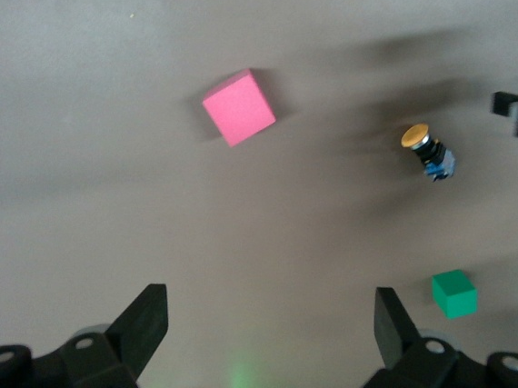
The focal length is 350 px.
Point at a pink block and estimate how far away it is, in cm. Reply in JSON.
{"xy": [239, 110], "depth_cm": 38.2}
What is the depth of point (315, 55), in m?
0.428
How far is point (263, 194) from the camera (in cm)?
49.2
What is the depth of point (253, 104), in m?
0.381
